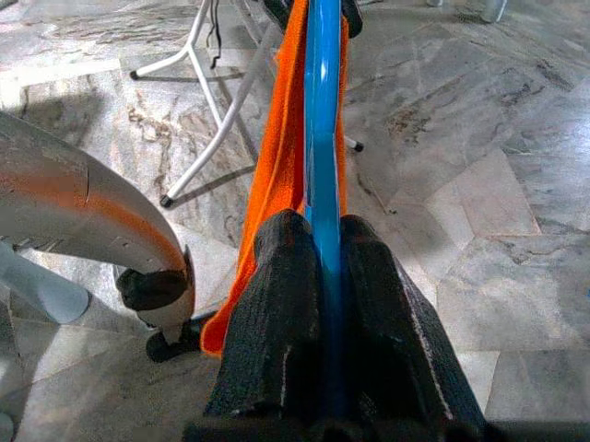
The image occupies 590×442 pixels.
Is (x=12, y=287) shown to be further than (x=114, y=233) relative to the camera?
Yes

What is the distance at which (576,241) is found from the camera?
3.377 feet

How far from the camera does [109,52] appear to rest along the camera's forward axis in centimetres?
133.4

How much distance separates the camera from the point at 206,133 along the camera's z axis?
115.0cm

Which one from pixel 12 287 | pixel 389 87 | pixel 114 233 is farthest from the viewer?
pixel 389 87

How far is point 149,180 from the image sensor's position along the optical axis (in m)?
1.03

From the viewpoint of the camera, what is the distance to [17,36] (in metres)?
1.36

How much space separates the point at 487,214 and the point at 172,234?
2.971 ft

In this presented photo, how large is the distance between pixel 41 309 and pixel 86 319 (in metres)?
0.09

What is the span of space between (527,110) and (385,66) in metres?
0.53

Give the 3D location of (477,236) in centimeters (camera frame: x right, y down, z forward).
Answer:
(49.3, 5.8, 101.0)

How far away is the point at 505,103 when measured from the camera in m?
1.34

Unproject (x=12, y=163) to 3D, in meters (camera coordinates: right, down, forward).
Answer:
(-0.205, -0.037, 0.269)

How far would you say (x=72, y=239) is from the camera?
340 mm

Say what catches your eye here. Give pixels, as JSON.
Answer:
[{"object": "blue bar", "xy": [323, 166]}]

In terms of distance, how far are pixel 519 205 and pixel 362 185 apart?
461mm

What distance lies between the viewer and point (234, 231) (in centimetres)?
96.0

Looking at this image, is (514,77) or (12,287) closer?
(12,287)
